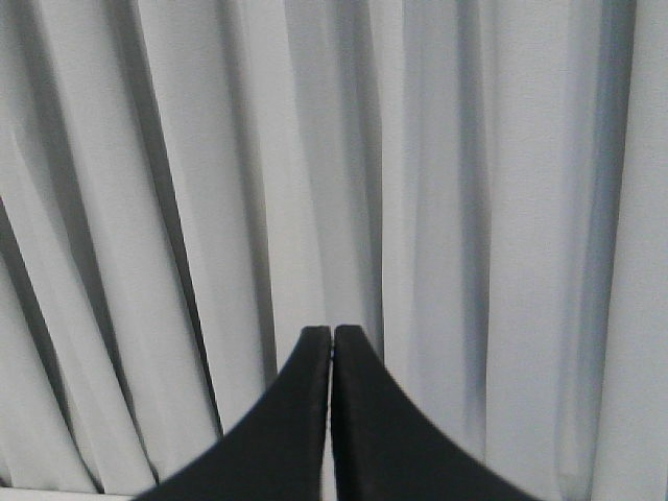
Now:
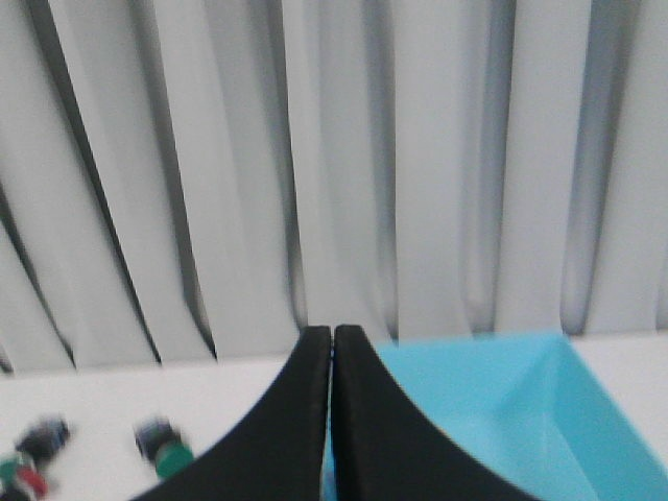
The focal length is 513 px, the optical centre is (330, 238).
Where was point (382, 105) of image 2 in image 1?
[477, 279]
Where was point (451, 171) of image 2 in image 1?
[549, 352]
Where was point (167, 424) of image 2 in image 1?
out of view
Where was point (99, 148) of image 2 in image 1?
[205, 308]
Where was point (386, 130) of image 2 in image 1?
[480, 302]
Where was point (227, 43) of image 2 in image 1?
[329, 223]
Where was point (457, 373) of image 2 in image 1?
out of view
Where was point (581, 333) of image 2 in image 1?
out of view
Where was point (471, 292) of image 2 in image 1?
[565, 466]
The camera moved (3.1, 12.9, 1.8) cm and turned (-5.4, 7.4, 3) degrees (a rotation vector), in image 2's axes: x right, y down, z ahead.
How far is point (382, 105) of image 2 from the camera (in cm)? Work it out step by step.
In image 1: (477, 279)
Lens distortion: small
With the camera's turn undone = (477, 279) rotated by (5.4, -7.4, -3) degrees = (408, 224)
Shift in y = 224 − 105 = 119 px
Pixels from centre = 224 − 238 = -14 px
Depth = (focal length × move down − pixels from centre × move ahead) / shift = (513 × 12.9 − (-14) × 1.8) / 119 = (6617.7 − (-25.2)) / 119 = 6642.9 / 119 = 55.8 cm
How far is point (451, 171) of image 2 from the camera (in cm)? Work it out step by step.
In image 1: (549, 352)
Lens distortion: small
With the camera's turn undone = (549, 352) rotated by (5.4, -7.4, -3) degrees = (476, 289)
Shift in y = 289 − 171 = 118 px
Pixels from centre = 289 − 238 = 51 px
Depth = (focal length × move down − pixels from centre × move ahead) / shift = (513 × 12.9 − 51 × 1.8) / 118 = (6617.7 − 91.8) / 118 = 6525.9 / 118 = 55.3 cm
